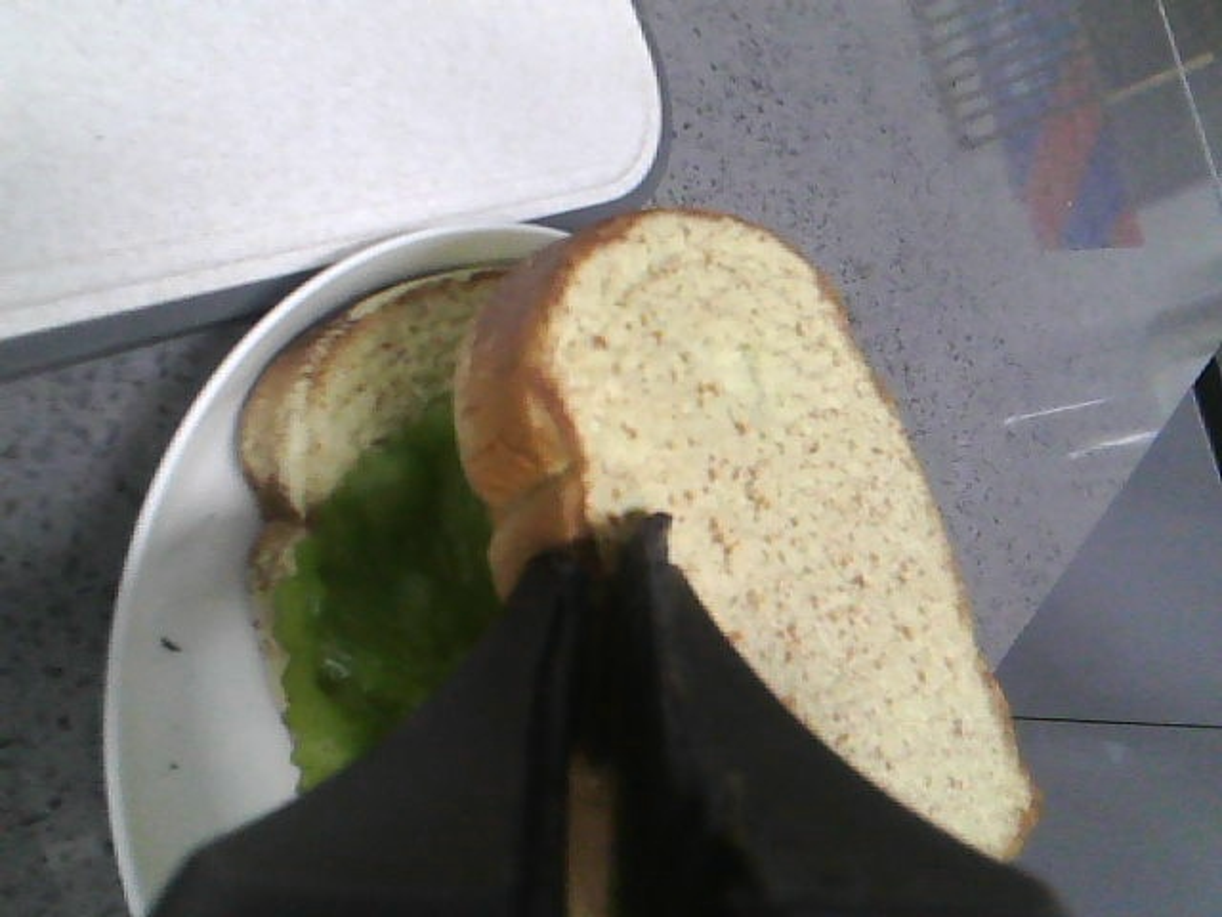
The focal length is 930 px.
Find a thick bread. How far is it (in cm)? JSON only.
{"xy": [346, 383], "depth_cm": 16.4}
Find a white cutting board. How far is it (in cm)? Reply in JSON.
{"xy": [210, 144], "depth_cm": 17.3}
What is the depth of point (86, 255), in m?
0.155
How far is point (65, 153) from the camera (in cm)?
15.6
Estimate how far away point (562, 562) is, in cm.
11.9
